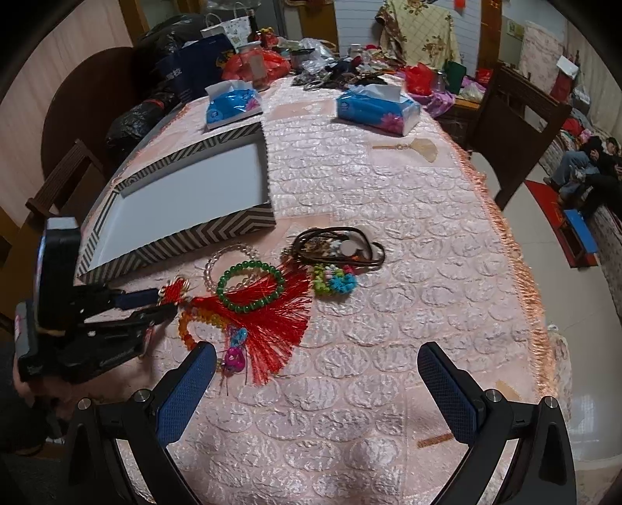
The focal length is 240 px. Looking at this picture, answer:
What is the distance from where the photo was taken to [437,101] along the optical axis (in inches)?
46.27

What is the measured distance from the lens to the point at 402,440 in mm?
145

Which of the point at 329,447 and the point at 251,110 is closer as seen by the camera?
the point at 329,447

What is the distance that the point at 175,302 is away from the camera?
0.23 m

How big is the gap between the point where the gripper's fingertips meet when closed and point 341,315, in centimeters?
7.8

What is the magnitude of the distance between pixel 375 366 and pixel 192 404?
0.467 ft

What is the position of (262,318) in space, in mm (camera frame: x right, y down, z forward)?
(-45, 38, 210)

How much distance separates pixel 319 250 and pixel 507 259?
0.709ft

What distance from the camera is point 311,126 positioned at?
1.251ft

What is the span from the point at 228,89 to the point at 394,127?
38.3 cm

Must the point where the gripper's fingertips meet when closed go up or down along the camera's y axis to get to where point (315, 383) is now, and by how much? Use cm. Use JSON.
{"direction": "down", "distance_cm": 4.9}

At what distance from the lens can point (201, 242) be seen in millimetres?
250

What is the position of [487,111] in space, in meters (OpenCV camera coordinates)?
(0.646, -0.609, 0.546)

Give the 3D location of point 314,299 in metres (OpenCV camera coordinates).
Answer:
(0.001, 0.021, 0.215)

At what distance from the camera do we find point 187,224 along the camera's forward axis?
28.5cm

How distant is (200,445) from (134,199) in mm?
433

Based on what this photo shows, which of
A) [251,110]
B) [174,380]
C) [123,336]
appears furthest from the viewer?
[251,110]

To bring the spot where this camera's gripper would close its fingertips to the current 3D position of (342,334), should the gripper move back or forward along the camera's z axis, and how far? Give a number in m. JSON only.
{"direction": "forward", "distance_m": 0.067}

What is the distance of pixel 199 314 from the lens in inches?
8.63

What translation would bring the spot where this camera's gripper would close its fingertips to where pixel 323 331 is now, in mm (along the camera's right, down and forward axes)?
(8, 10, 70)

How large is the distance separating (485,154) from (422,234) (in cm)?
76.0

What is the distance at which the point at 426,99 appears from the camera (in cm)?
118.1

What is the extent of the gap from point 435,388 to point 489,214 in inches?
10.35

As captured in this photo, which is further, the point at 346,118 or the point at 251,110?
the point at 251,110

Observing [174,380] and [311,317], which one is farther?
[311,317]

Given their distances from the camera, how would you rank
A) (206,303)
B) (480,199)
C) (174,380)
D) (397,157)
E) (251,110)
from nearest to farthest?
(174,380) → (206,303) → (480,199) → (397,157) → (251,110)

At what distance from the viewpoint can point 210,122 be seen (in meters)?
0.43
